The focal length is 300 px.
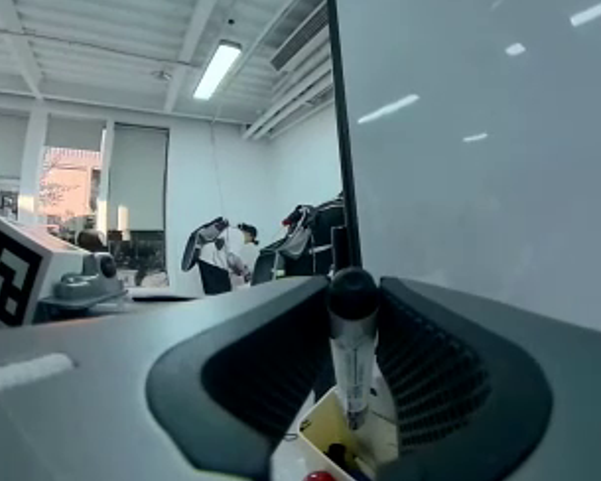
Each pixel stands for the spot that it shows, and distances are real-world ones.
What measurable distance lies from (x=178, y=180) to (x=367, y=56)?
13.697 feet

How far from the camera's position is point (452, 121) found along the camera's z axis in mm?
214

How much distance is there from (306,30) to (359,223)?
2335mm

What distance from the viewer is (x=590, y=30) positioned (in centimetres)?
10.2

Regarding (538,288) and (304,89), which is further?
(304,89)

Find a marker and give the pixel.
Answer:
[351,345]

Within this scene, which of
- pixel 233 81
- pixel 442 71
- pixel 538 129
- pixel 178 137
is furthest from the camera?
pixel 178 137

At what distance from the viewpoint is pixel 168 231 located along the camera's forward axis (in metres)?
4.04

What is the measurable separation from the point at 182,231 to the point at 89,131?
184.4 cm

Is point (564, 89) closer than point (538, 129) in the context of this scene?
Yes

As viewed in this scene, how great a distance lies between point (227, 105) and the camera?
150.57 inches

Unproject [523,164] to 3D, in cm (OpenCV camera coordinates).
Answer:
(15.8, -4.4, 17.2)

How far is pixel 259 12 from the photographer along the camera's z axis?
2.00 meters

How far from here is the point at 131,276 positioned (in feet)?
13.09

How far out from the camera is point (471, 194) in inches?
8.41

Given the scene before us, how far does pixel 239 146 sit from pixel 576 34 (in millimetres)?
4415

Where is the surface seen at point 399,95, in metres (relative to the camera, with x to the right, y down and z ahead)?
(0.097, -0.141, 0.259)

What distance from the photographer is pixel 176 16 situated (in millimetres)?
2024
